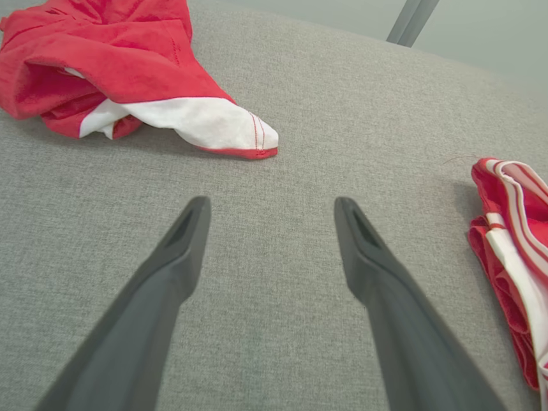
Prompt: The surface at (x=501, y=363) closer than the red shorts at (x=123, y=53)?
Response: no

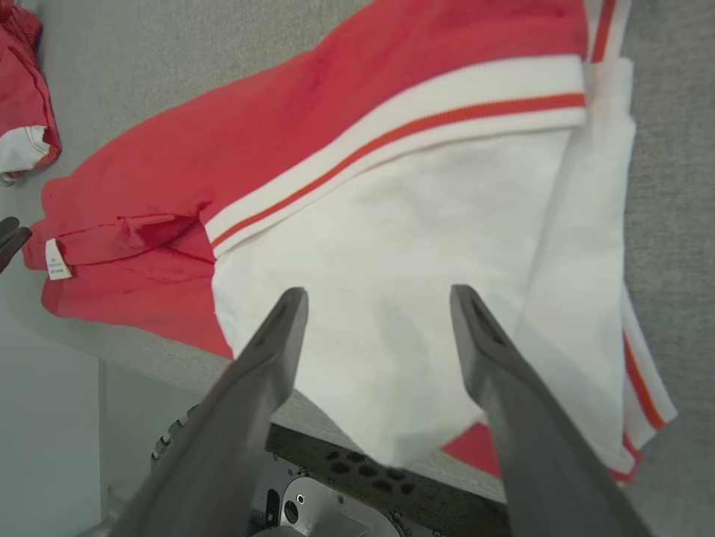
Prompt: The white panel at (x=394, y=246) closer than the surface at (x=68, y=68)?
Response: yes

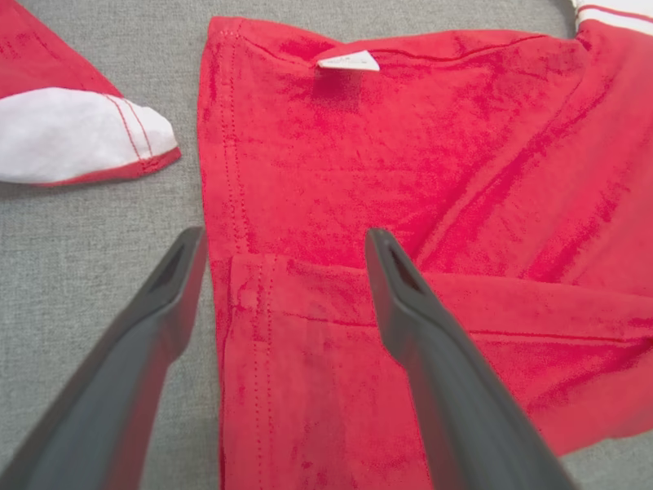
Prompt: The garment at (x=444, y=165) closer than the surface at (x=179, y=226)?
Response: no

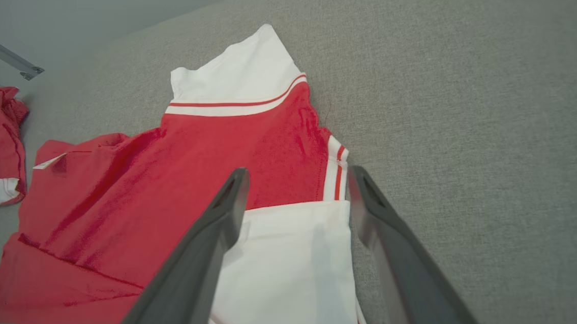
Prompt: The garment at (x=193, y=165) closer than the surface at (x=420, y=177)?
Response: no

